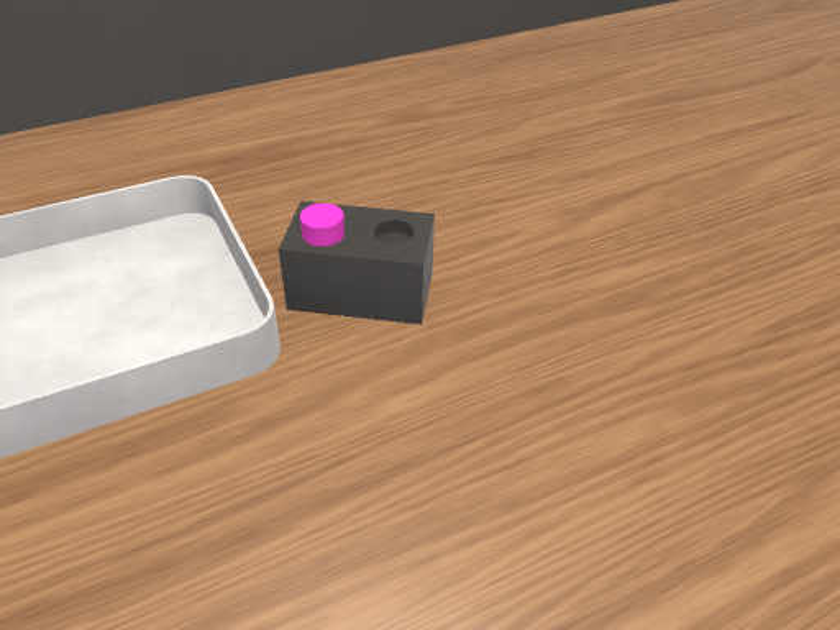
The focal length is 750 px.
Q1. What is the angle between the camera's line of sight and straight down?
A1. 48°.

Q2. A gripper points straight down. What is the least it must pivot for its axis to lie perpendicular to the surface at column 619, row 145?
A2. 0°.

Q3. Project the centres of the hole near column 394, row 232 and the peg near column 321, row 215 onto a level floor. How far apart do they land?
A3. 40 mm.

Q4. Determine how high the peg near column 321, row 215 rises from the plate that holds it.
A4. 12 mm.

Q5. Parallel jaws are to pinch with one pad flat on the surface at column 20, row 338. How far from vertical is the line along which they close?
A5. 0°.

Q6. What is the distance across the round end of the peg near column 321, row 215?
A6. 24 mm.

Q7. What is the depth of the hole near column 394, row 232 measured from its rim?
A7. 9 mm.

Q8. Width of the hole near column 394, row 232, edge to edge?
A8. 24 mm.

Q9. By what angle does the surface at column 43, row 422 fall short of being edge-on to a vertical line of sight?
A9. 0°.

